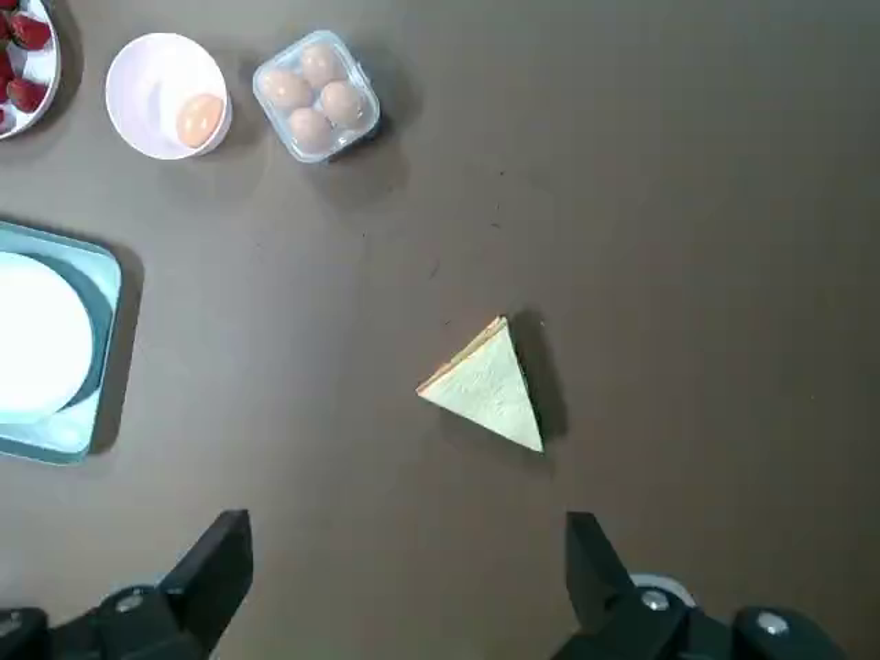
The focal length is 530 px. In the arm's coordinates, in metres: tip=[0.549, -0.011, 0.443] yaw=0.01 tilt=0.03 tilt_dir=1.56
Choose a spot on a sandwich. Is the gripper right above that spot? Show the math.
Sandwich: pixel (487, 391)
Going straight down, the gripper lands at: (435, 346)
Gap right in the picture ≈ 0.054 m
Gap up in the picture ≈ -0.042 m
Picture right, in the arm's axes = (cos(yaw), sin(yaw)) = (cos(0.01), sin(0.01)) = (1.000, 0.010)
Picture up, in the arm's axes = (-sin(yaw), cos(yaw)) = (-0.010, 1.000)
Move = gap right × picture right + gap up × picture up = 0.054 × (1.000, 0.010) + (-0.042) × (-0.010, 1.000) = (0.054, -0.041) m
Goal = tip + move = (0.549, -0.011) + (0.054, -0.041) = (0.603, -0.052) m
Length of the move = √(0.054² + (-0.041)²) = 0.068 m
Lined up (within 0.02 m)? 0.068 ≥ 0.02, so no
